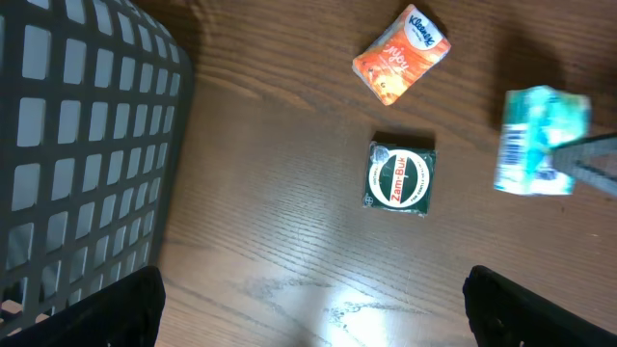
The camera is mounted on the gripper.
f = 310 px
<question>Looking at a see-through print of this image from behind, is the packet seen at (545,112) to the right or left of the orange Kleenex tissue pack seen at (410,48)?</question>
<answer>left</answer>
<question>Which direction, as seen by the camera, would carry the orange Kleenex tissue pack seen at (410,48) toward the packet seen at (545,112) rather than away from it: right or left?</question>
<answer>right</answer>
